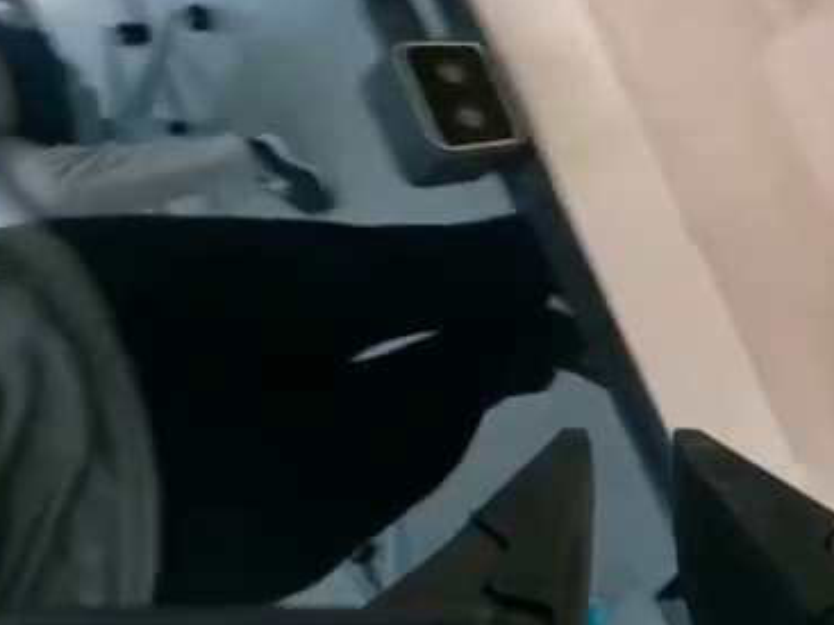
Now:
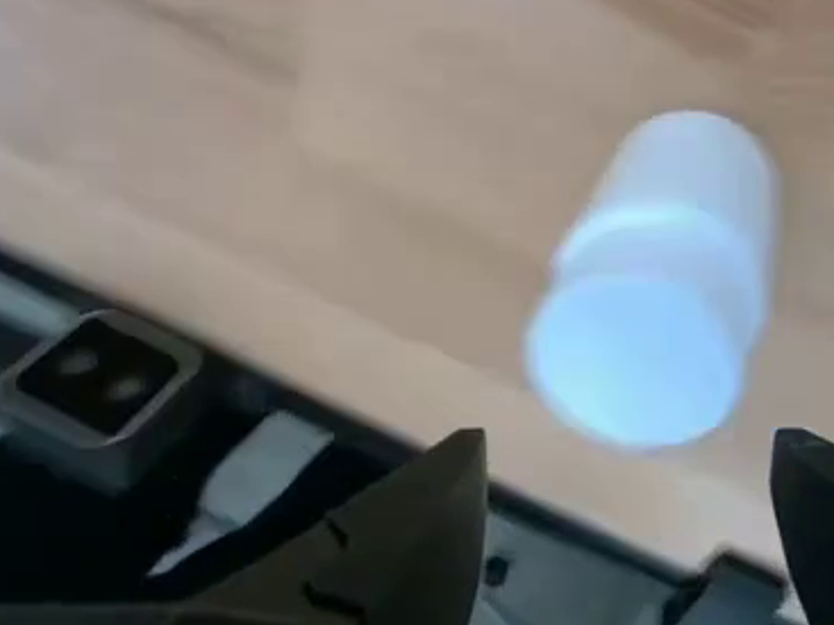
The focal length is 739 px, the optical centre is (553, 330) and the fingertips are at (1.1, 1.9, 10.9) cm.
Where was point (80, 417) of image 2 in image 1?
[434, 112]
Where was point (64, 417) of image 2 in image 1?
[425, 103]
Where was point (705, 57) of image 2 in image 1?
out of view
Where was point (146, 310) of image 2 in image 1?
[506, 67]
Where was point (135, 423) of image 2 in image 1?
[465, 147]
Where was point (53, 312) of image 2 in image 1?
[439, 19]
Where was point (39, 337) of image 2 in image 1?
[427, 31]
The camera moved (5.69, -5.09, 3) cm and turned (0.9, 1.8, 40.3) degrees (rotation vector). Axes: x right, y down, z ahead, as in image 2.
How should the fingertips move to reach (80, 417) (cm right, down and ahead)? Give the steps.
Match in image 1: (434, 112)
Lens distortion: small
Without the rotation = (434, 112) rotated by (-0.9, -1.8, -40.3) degrees = (303, 259)
Shift in x = 303 - 80 = 223 px
Pixels from centre = 303 - 553 = -250 px
Depth = (focal length * move right - pixels from centre * move ahead) / shift = (739 * 5.69 - (-250) * 3) / 223 = (4204.91 - (-750)) / 223 = 4954.91 / 223 = 22.2 cm
Right of the camera ≈ -14.4 cm
Down from the camera ≈ 2.6 cm
Offset = (right, down, depth) - fingertips = (-14.4, 2.6, 22.2) - (1.1, 1.9, 10.9) = (-15.5, 0.7, 11.3) cm
Would closing now pinch that exact spot? no
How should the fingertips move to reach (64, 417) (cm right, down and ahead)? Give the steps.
Match in image 1: (425, 103)
Lens distortion: small
Without the rotation = (425, 103) rotated by (-0.9, -1.8, -40.3) degrees = (290, 258)
Shift in x = 290 - 64 = 226 px
Pixels from centre = 290 - 553 = -263 px
Depth = (focal length * move right - pixels from centre * move ahead) / shift = (739 * 5.69 - (-263) * 3) / 226 = (4204.91 - (-789)) / 226 = 4993.91 / 226 = 22.1 cm
Right of the camera ≈ -14.8 cm
Down from the camera ≈ 2.6 cm
Offset = (right, down, depth) - fingertips = (-14.8, 2.6, 22.1) - (1.1, 1.9, 10.9) = (-15.9, 0.7, 11.2) cm
Would closing now pinch that exact spot? no
